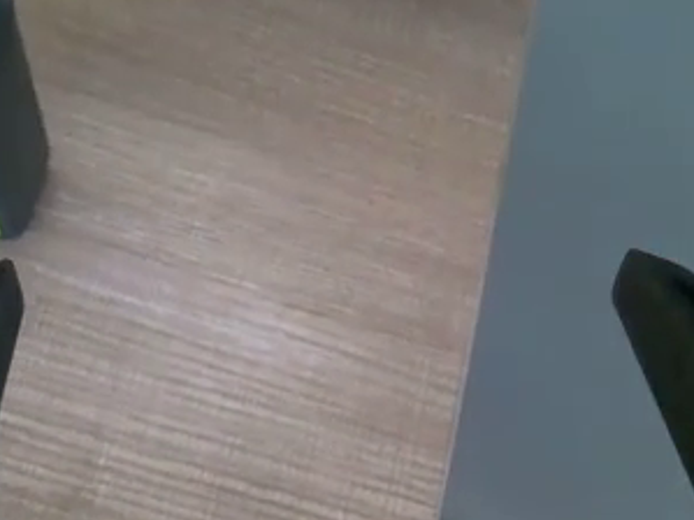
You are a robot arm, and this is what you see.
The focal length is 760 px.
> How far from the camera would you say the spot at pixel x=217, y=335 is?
0.252 m.
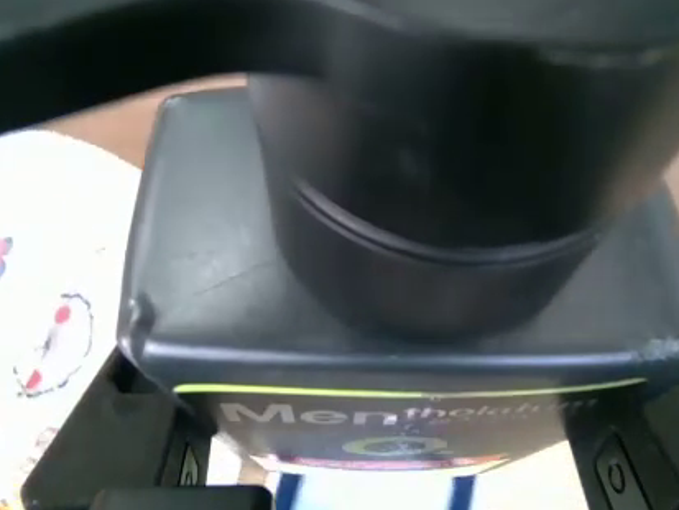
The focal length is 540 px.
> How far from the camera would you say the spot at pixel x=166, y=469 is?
0.074 m.
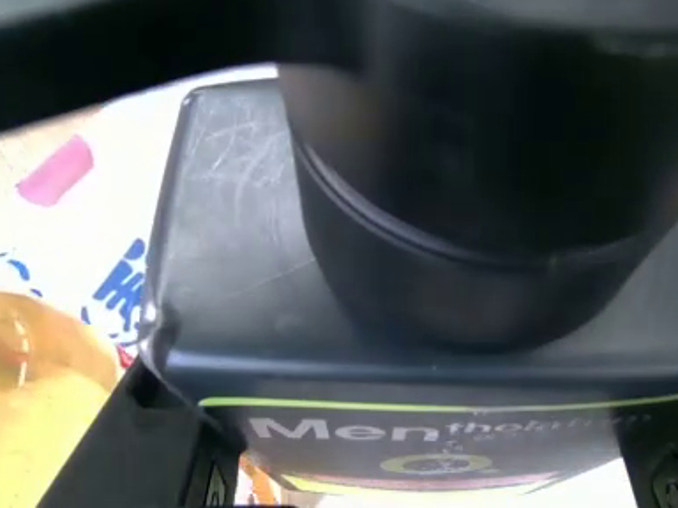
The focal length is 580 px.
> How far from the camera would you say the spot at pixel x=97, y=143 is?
0.194 m.
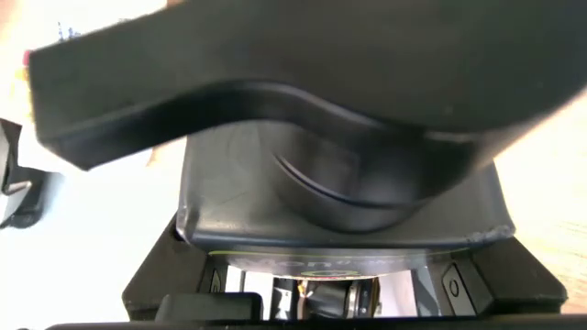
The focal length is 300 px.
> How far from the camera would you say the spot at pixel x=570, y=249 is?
0.257 m.
